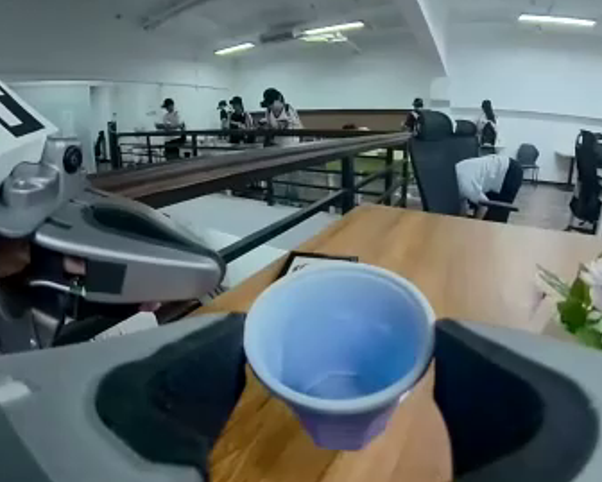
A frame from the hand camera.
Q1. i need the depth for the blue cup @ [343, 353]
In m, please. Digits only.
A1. 0.13

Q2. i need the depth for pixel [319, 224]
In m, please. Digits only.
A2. 3.20

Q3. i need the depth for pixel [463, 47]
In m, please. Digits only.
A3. 3.85

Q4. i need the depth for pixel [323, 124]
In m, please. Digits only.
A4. 5.88

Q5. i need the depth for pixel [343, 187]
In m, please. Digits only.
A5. 1.20

